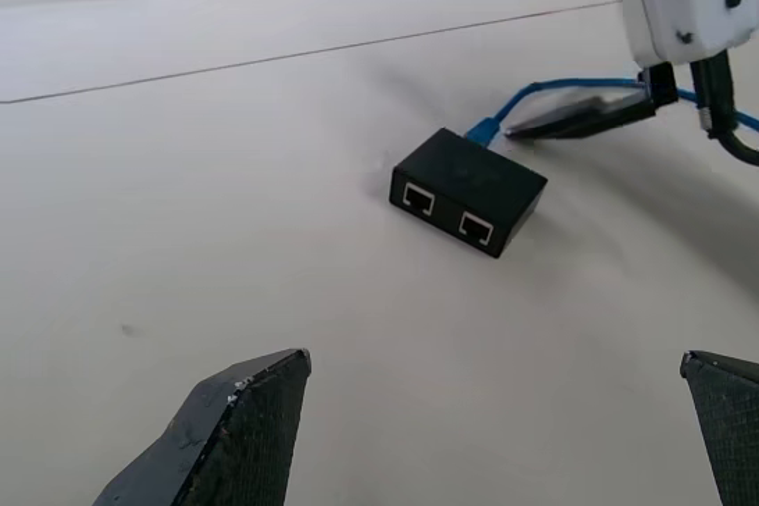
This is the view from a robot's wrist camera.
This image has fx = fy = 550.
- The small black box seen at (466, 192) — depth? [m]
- Around 0.218 meters
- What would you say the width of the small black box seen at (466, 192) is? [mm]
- Around 55 millimeters
